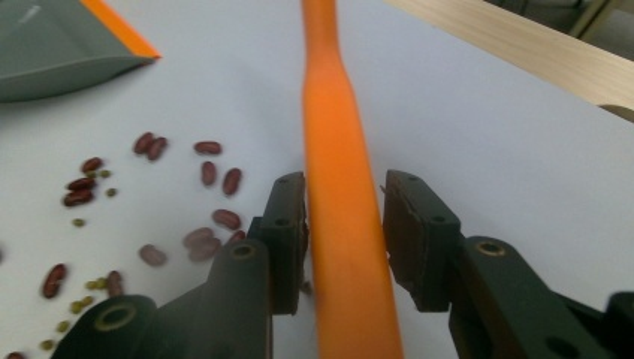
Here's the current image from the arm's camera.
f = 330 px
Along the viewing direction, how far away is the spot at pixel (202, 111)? 0.217 m
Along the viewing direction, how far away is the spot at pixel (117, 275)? 0.156 m
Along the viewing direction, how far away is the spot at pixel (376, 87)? 0.226 m
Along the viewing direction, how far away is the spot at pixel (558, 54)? 0.274 m
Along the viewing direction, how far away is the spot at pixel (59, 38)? 0.254 m
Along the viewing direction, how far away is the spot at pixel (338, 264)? 0.077 m
